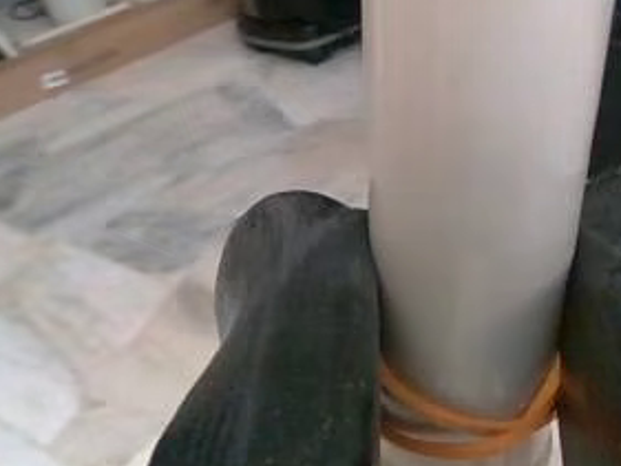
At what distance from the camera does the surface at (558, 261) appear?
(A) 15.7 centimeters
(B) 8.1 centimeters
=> B
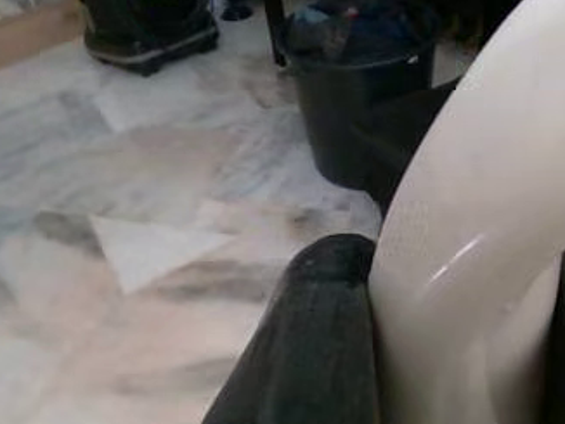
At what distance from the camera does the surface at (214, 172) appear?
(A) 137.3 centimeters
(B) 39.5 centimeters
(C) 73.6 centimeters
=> A
